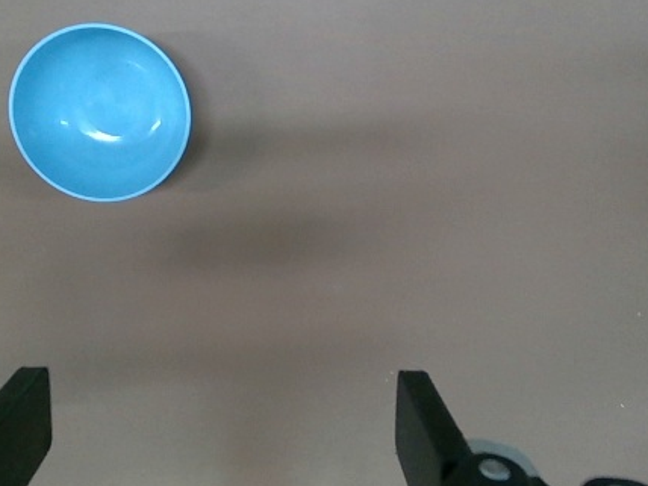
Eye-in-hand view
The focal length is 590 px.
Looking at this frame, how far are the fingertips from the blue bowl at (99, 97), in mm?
348 millimetres
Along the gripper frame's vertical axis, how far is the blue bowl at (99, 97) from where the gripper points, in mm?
86 millimetres up
